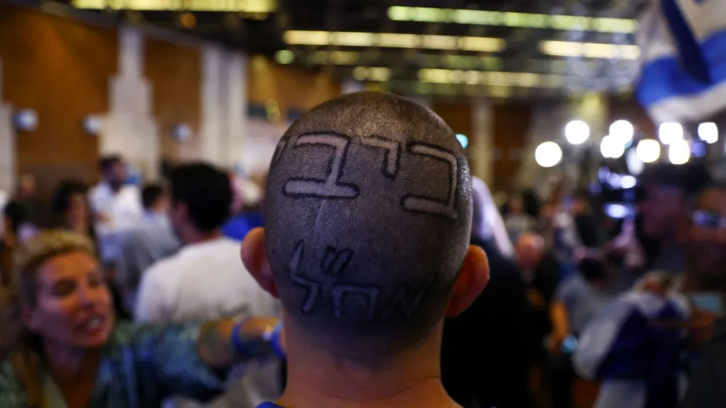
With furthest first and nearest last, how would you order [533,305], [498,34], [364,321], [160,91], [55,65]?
[498,34]
[160,91]
[55,65]
[533,305]
[364,321]

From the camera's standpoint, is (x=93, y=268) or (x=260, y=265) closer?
(x=260, y=265)

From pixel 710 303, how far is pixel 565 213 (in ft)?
18.8

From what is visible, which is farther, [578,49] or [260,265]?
[578,49]

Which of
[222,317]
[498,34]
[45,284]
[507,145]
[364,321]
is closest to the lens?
[364,321]

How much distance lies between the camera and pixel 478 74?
1962 centimetres

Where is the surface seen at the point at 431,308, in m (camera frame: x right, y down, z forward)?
(0.10, 0.16, 0.95)

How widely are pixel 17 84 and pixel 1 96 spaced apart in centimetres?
36

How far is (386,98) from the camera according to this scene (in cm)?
96

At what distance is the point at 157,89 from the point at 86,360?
411 inches

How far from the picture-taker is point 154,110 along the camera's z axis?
11.5m

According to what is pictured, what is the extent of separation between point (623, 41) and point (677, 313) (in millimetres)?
13728

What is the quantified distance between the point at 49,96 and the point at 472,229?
8.41 metres

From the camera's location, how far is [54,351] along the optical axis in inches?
72.8

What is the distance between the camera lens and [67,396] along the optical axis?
1.83m

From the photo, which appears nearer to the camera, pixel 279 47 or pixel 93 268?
pixel 93 268

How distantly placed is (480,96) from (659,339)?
2251 cm

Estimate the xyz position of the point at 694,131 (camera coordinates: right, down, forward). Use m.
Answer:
(1.56, -0.34, 2.96)

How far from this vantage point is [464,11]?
11.8 meters

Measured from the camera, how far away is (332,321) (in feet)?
3.03

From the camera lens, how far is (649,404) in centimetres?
246

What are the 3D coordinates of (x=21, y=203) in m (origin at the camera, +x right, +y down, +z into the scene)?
(-2.54, 0.00, 4.68)

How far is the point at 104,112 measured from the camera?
33.1 feet
